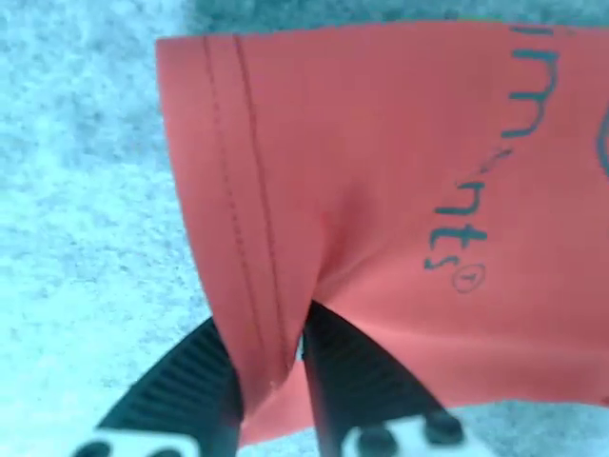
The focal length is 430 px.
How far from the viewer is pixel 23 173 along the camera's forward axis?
0.407 ft

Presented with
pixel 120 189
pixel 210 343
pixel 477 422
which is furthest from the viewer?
pixel 477 422

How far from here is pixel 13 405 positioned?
0.184 metres

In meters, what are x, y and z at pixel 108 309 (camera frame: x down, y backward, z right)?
(0.029, -0.155, -0.070)

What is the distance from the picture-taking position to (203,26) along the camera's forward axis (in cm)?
10.6

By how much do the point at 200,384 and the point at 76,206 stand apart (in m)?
0.072

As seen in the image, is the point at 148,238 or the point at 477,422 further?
the point at 477,422

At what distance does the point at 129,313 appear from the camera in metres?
0.157

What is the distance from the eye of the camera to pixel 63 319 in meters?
0.157

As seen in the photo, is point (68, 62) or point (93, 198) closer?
point (68, 62)

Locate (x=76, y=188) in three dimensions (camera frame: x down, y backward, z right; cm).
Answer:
(-1.2, -12.7, -6.6)

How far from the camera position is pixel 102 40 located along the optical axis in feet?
0.346

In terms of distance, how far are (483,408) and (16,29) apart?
221 millimetres

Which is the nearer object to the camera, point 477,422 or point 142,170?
point 142,170

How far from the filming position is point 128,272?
14.6cm

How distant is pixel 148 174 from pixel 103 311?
0.199ft

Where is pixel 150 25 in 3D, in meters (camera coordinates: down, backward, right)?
(-0.049, -0.104, -0.037)

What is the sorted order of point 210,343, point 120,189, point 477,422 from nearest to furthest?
point 210,343 → point 120,189 → point 477,422

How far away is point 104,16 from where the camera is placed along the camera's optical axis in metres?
0.100

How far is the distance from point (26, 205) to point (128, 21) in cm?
6.5

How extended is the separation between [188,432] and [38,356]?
0.120 metres

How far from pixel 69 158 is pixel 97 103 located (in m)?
0.019

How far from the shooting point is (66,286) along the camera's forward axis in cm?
14.8
